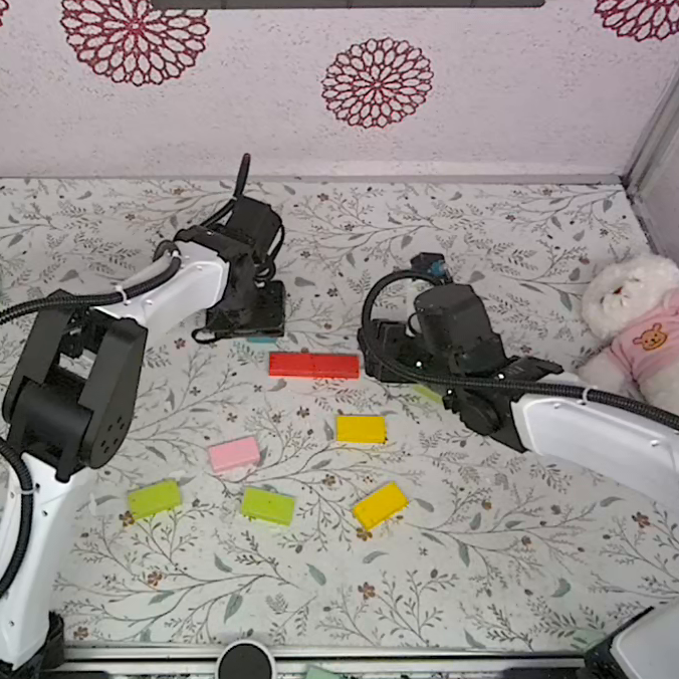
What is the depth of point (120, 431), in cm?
62.3
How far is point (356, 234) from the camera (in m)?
1.173
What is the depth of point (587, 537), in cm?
87.4
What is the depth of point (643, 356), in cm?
94.9
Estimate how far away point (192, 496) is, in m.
0.903
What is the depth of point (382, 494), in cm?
90.0
